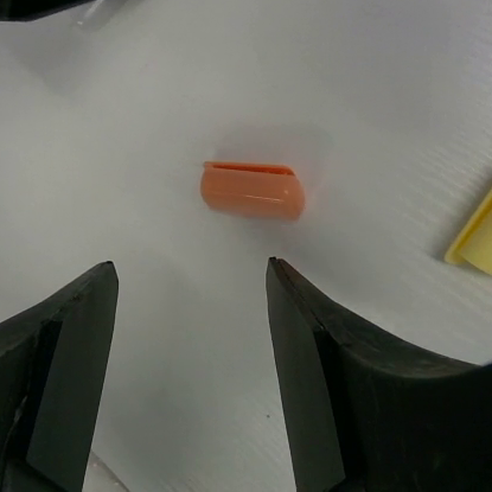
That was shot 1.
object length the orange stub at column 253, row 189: 4.3cm.
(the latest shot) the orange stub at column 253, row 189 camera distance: 18.6cm.
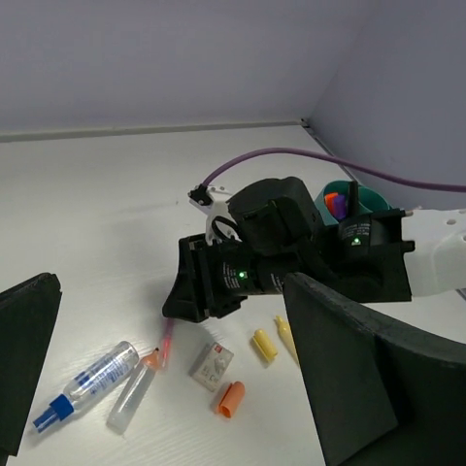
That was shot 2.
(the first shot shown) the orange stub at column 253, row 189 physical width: 2.2cm.
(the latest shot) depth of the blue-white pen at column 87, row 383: 41.2cm.
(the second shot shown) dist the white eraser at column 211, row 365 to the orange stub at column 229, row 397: 4.3cm.
